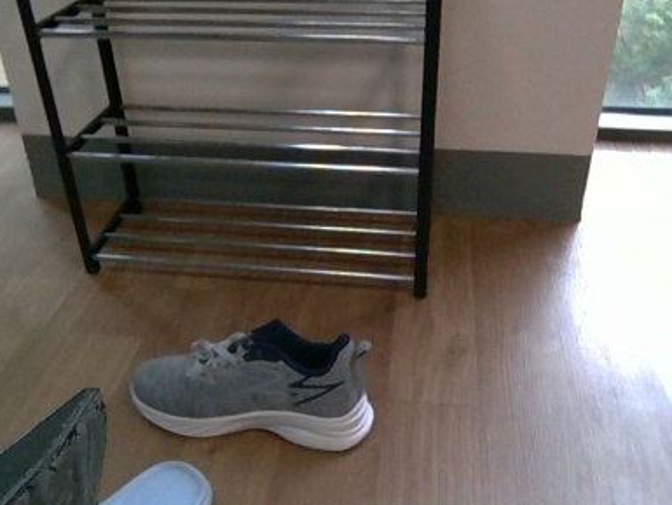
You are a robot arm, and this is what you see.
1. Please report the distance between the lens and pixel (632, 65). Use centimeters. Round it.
roughly 149 centimeters
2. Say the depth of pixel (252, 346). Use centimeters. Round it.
roughly 76 centimeters
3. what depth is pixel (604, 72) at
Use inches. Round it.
roughly 39 inches
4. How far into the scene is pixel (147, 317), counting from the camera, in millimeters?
roughly 944 millimeters
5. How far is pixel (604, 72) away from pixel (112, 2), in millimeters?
roughly 728 millimeters
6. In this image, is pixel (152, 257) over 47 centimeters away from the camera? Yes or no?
yes
